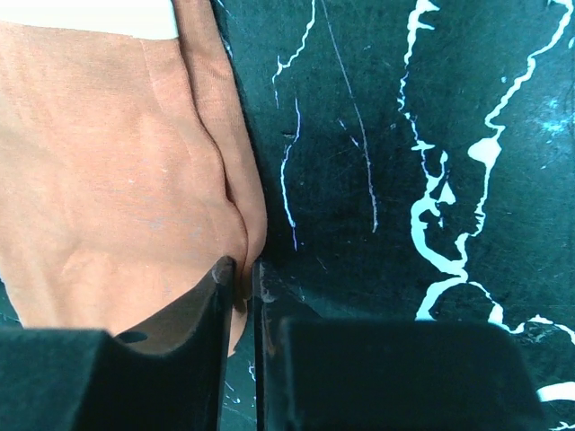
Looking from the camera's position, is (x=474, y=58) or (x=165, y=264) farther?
(x=165, y=264)

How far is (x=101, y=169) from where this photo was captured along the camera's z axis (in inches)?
5.80

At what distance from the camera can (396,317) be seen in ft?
0.47

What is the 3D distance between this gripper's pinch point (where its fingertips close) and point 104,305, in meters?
0.10

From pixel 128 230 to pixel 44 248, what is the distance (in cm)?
6.6

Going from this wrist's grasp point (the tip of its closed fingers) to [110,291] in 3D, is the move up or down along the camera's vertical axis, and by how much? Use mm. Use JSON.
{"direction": "down", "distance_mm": 19}

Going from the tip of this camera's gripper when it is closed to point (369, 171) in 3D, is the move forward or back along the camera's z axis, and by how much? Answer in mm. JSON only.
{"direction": "back", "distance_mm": 32}

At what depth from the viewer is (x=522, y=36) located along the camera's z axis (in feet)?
0.29

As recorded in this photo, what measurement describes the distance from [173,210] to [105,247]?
5.1 cm

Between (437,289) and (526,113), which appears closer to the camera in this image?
(526,113)

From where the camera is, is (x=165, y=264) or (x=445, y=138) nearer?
(x=445, y=138)

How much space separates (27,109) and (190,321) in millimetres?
119

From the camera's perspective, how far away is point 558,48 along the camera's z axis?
0.285 feet

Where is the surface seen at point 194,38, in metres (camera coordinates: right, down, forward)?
(-0.027, -0.051, 0.110)

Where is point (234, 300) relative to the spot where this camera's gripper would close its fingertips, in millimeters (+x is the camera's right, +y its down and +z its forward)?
(-4, 16, 10)

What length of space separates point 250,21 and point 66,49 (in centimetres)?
6.6

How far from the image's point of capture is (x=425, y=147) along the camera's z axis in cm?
10.7

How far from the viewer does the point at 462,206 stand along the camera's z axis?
0.11 meters

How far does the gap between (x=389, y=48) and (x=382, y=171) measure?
33 millimetres

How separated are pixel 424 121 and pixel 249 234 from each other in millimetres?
69

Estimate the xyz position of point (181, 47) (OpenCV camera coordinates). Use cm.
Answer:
(-3.1, -4.9, 11.1)

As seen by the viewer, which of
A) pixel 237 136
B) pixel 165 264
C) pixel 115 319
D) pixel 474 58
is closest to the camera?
pixel 474 58

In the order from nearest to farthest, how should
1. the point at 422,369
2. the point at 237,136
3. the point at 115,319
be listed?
the point at 422,369 → the point at 237,136 → the point at 115,319

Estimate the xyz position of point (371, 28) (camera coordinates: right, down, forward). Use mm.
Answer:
(20, -46, 96)

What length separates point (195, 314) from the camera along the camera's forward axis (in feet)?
0.28

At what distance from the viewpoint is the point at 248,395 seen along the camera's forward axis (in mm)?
208

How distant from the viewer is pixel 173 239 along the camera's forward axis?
15.3 cm
